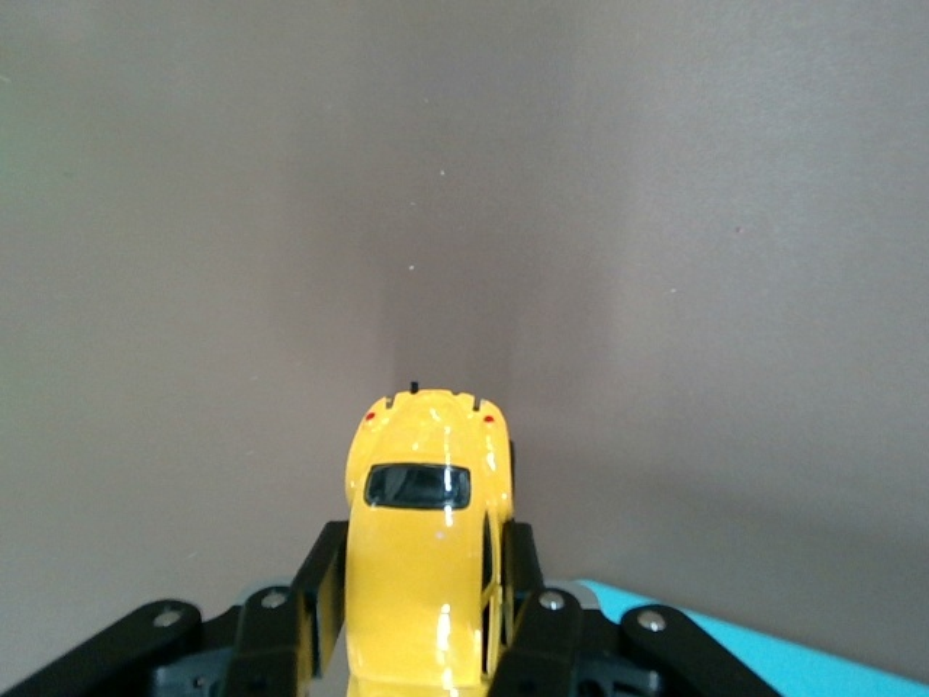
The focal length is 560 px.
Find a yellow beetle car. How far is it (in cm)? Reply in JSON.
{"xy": [430, 468], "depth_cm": 13.6}
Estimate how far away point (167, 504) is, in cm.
27.2
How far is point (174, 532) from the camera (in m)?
0.27
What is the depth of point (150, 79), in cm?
27.4
